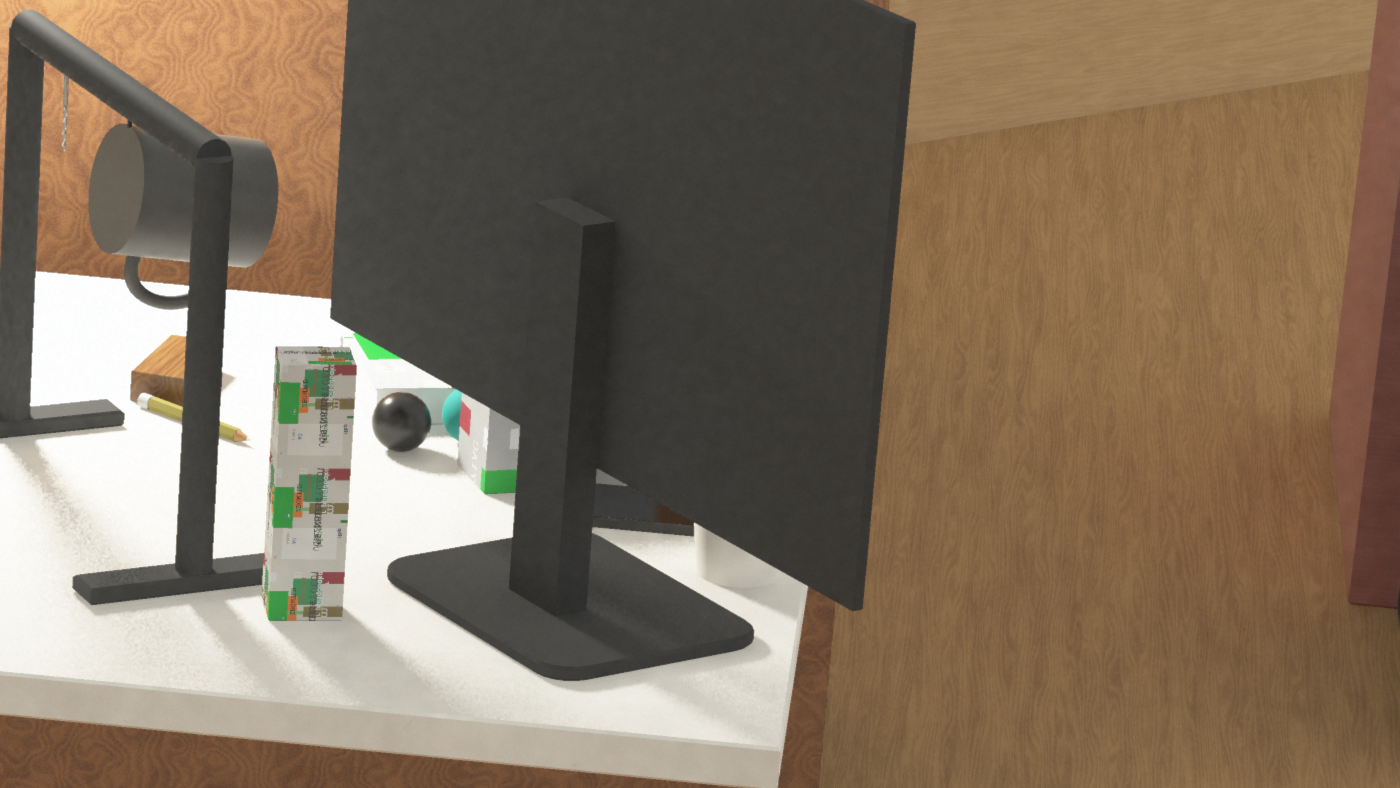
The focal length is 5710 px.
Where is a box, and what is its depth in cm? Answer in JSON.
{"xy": [309, 483], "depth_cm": 370.8}
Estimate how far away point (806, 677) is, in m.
4.59
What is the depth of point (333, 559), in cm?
372.9
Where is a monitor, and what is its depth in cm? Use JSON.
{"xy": [633, 287], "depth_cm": 367.6}
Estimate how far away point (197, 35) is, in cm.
445.5
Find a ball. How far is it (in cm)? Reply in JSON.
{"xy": [401, 421], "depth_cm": 403.8}
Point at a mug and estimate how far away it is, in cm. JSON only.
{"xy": [161, 202], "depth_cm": 378.7}
